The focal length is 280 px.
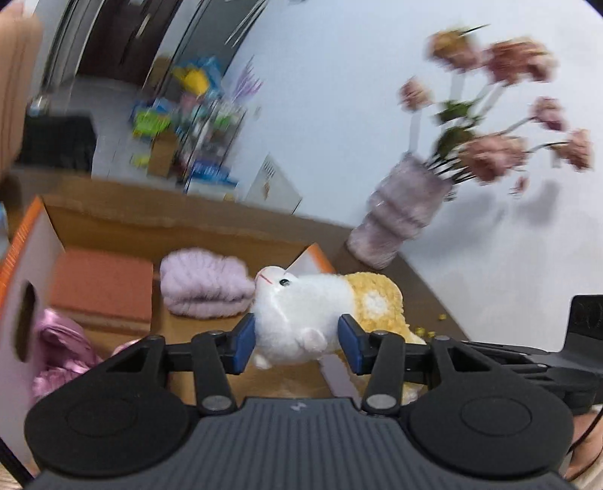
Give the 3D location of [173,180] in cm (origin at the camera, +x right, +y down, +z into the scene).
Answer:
(-91.8, -51.5, 184.7)

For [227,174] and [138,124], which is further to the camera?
[138,124]

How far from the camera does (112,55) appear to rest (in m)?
2.63

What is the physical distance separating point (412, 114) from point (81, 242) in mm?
914

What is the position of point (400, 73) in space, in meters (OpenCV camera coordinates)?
(0.357, -0.637, 0.814)

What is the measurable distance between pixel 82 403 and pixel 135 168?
7.124 ft

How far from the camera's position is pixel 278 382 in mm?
263

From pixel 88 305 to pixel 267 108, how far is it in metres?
1.62

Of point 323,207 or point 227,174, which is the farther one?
point 227,174

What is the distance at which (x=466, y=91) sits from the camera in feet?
2.01

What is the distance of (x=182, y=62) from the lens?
6.745 ft

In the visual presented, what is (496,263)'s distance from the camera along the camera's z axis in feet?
1.82

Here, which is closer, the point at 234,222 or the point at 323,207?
the point at 234,222

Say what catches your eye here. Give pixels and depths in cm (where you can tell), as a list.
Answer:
- orange cushion (102, 287): 20.2 cm
- cardboard box (94, 219): 21.7 cm
- shiny pink cloth (60, 347)

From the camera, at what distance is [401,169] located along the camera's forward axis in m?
0.51

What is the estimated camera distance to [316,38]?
1228 mm

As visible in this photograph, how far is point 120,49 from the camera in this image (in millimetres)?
2634

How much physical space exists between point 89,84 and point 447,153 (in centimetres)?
449.0
